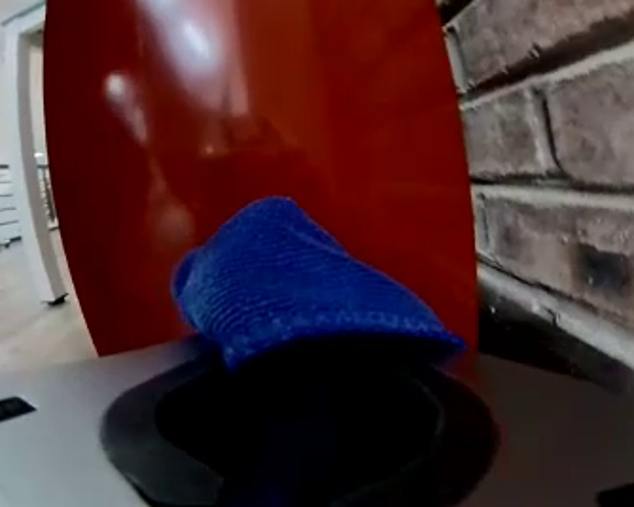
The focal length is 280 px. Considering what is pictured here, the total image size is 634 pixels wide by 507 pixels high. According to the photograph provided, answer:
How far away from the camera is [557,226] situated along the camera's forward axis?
0.117 metres

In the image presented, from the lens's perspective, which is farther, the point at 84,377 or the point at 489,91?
the point at 489,91

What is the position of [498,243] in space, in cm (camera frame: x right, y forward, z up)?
(11.3, 16.5, 0.2)

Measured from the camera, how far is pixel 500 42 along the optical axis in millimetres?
109

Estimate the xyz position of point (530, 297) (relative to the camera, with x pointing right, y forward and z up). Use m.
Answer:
(0.117, 0.142, -0.030)

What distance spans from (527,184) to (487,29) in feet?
0.295

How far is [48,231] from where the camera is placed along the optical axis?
1.772 feet

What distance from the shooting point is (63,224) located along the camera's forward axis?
0.105 m

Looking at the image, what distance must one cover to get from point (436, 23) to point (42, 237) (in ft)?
2.729

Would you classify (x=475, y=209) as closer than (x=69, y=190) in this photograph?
No

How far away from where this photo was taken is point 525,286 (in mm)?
146

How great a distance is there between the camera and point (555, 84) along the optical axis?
0.298ft

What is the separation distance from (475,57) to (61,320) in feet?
2.468

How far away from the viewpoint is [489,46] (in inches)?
4.66

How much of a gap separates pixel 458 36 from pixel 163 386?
226 mm

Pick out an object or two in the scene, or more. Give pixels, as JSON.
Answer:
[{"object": "blue cloth", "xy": [309, 290]}]

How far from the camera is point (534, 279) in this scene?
0.453 feet

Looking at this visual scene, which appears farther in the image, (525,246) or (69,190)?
(525,246)
